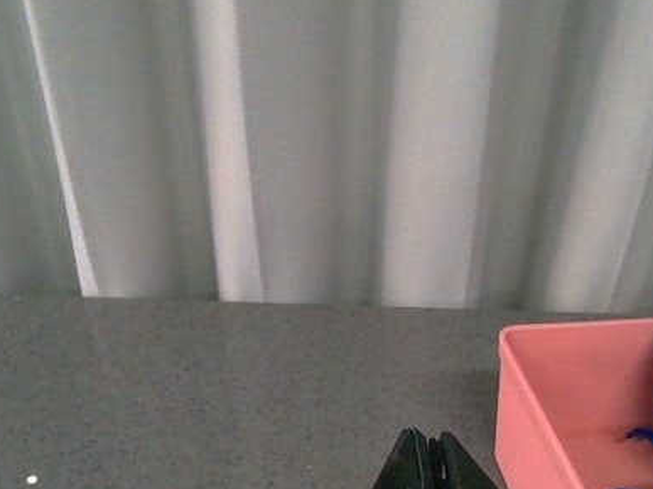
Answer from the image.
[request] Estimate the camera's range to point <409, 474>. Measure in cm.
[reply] 8.3 centimetres
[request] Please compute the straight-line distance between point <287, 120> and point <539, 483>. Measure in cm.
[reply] 35.7 centimetres
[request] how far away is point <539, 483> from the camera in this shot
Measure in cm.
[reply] 36.7 centimetres
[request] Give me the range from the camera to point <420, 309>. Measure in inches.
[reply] 25.5 inches
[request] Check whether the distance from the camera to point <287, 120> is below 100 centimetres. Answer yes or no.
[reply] yes
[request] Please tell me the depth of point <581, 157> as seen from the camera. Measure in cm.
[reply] 58.7 centimetres
